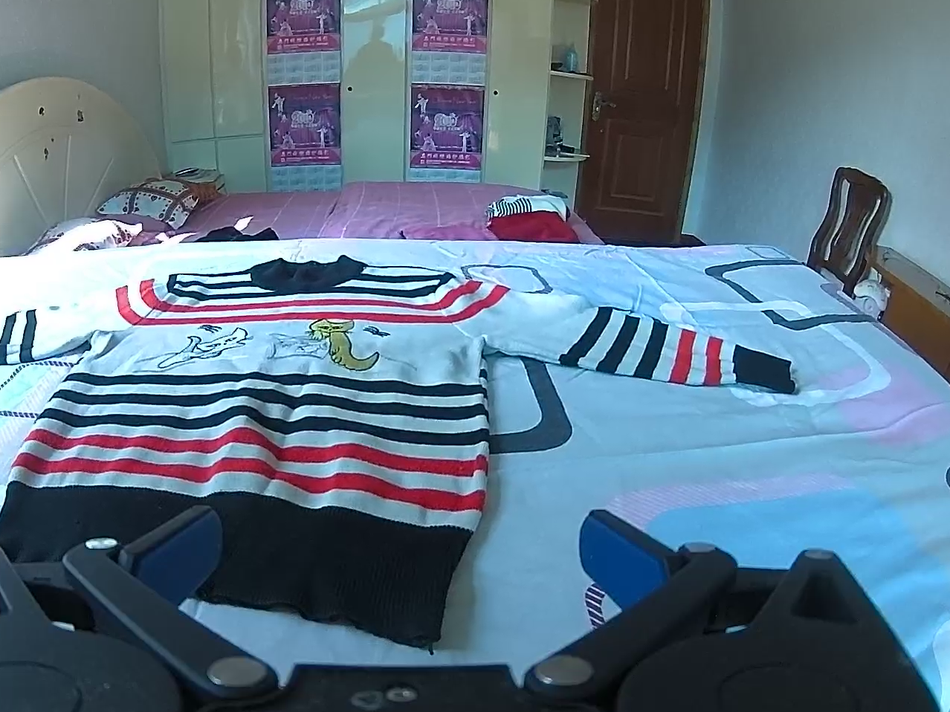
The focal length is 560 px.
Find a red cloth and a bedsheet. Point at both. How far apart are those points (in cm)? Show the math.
Red cloth: at (543, 225), depth ≈ 163.5 cm
Bedsheet: at (877, 467), depth ≈ 38.6 cm
Gap across the image ≈ 57.4 cm
Depth gap = 163.5 − 38.6 = 124.9 cm
Total distance = √(gap across the image² + depth gap²) = √(57.4² + 124.9²) = 137.5 cm
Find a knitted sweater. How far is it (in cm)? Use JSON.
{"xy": [315, 403], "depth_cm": 48.0}
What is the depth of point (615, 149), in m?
3.13
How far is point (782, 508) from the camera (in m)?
0.37
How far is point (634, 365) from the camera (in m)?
0.55
